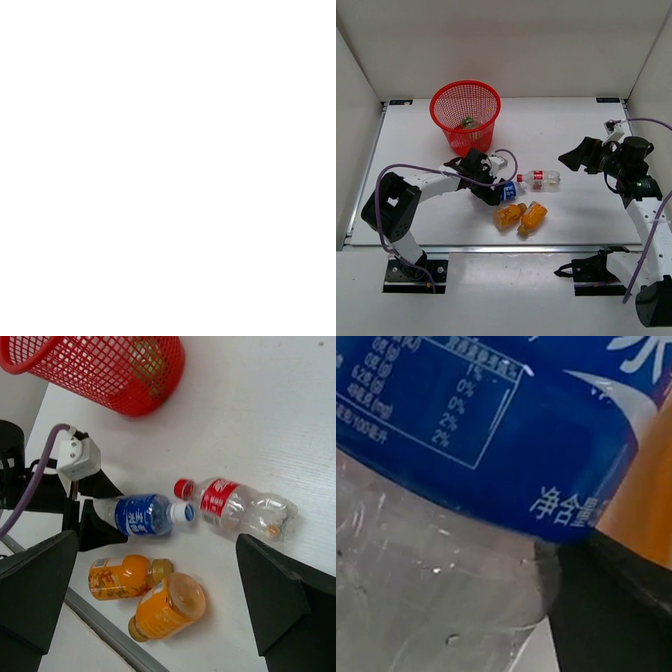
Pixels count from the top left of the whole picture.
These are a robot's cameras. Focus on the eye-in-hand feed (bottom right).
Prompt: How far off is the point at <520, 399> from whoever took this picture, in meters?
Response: About 0.097m from the camera.

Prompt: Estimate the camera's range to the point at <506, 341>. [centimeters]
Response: The point at <506, 341> sits about 9.5cm away.

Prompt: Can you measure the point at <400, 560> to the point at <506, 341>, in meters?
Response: Around 0.049m, point to point.

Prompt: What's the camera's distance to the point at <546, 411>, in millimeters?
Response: It's roughly 99mm from the lens.

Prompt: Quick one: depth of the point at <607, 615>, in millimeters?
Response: It's 109mm away.

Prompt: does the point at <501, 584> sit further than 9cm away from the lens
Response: yes

